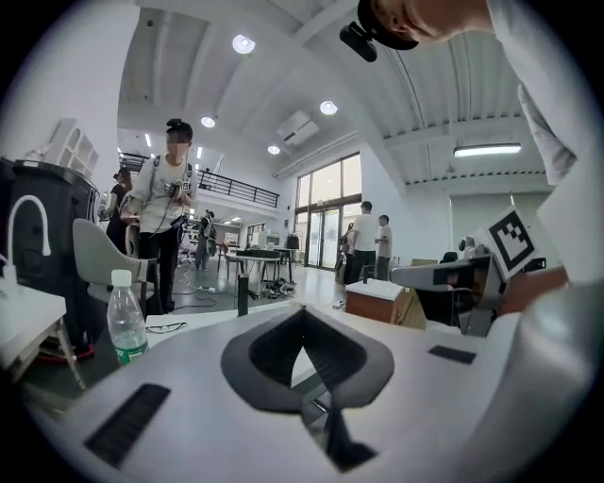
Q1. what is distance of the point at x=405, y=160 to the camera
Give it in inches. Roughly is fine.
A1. Close to 88 in.

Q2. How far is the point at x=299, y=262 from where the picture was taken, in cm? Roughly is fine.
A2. Estimated at 607 cm.

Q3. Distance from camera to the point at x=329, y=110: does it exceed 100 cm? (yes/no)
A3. Yes

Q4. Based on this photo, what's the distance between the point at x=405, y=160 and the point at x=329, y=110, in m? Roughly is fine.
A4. It's about 2.68 m.

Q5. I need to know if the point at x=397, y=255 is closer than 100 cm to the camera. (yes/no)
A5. No

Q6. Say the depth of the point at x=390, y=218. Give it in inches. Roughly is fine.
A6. Roughly 134 in.

